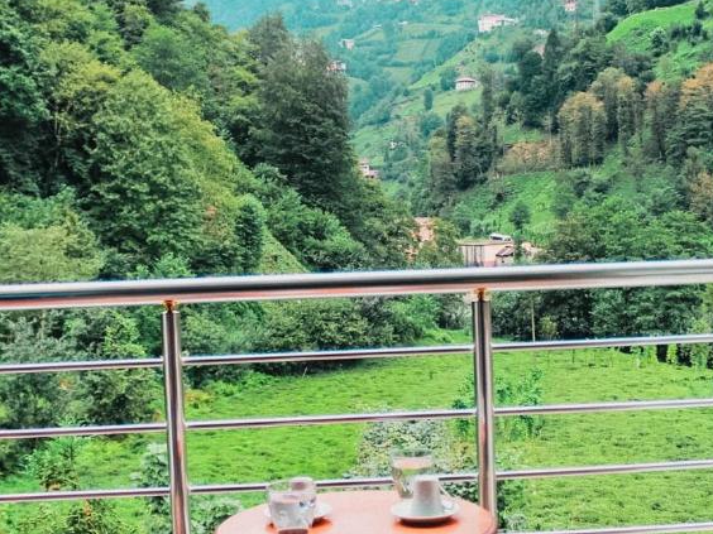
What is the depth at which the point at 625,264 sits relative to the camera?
2.17 metres

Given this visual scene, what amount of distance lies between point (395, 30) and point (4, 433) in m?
32.2

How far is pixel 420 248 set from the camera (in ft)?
91.5

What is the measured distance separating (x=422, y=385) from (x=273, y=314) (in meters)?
3.68

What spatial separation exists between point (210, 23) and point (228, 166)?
20.7 ft

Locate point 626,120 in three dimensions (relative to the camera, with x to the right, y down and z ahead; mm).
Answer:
(7159, -3888, 27189)

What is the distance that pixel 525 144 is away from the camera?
93.7ft

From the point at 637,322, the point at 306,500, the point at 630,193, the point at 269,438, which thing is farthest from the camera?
the point at 630,193

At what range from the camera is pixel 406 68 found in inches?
1255

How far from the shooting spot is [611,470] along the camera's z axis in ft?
7.31

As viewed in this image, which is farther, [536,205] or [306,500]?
[536,205]

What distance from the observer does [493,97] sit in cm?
2962

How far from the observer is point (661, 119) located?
26.5 m

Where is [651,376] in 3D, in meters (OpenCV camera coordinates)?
(5.98, 2.23, 20.73)

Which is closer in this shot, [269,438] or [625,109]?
[269,438]

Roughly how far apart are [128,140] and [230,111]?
4.80 metres

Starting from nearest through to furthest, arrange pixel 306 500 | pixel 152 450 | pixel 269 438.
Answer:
pixel 306 500
pixel 152 450
pixel 269 438

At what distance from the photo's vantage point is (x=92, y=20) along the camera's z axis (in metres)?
29.1

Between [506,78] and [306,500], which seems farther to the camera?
[506,78]

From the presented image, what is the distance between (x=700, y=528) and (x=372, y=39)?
3147 centimetres

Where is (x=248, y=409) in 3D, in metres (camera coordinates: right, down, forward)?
(-2.29, 3.03, 21.94)

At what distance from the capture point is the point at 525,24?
1251 inches

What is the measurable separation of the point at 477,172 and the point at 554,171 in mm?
2204
